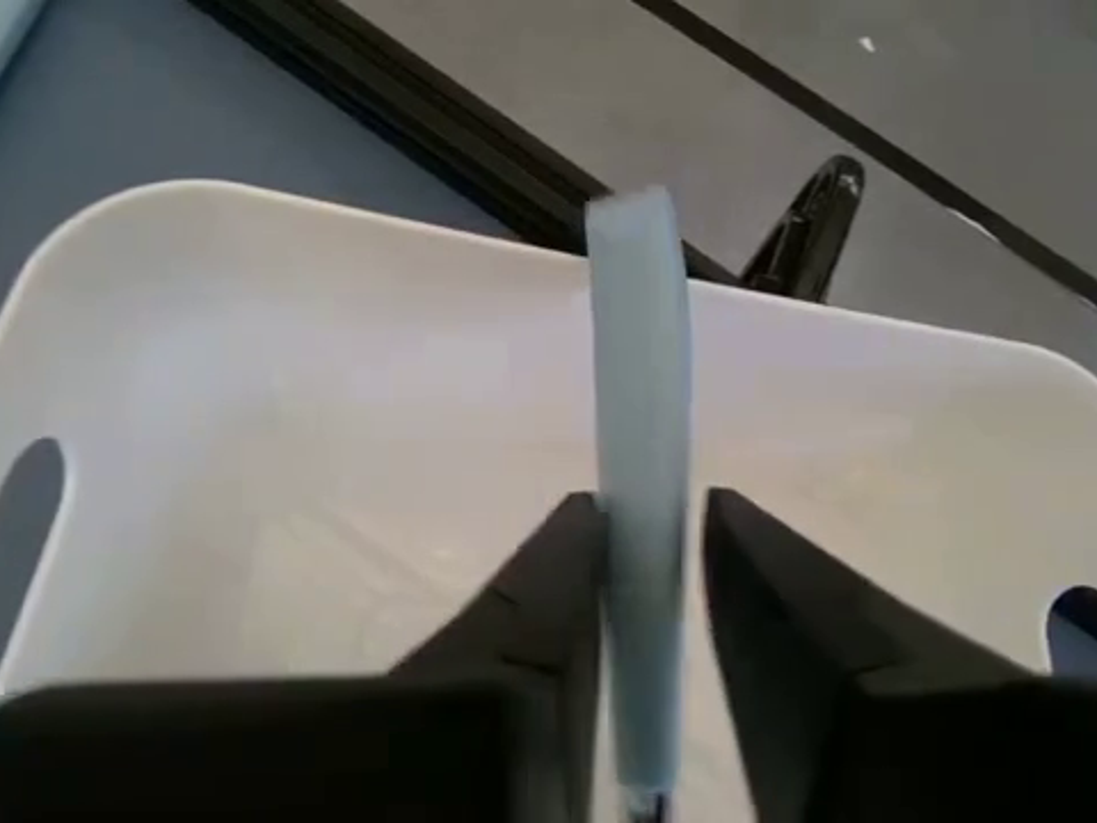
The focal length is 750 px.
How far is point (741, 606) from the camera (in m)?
0.086
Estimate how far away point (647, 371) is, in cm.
9.0
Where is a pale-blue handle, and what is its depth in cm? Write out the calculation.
Position in the image: (636, 392)
Opposite edges: (602, 507), (689, 502)
Size in the image = √((689 - 602)² + (507 - 502)²) = 87 px
Real size ≈ 1.1 cm
Depth = focal length × real size / size in the image = 750 × 1.1 / 87 = 9.5 cm
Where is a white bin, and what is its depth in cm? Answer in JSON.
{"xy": [298, 435], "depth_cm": 17.0}
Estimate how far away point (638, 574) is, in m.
0.096
